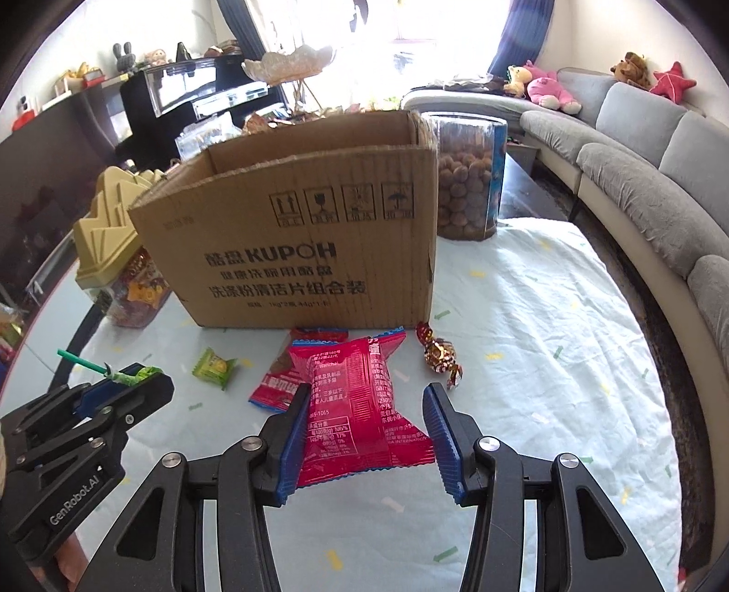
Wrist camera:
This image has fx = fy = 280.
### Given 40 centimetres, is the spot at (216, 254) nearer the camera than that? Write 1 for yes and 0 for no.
1

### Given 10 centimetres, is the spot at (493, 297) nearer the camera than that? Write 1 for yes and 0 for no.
0

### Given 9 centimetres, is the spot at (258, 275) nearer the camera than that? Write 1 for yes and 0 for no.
0

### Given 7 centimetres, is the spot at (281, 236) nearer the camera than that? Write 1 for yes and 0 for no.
0

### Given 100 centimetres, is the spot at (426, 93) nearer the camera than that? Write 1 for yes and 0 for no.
0

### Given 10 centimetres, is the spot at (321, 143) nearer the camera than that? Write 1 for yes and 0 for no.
0

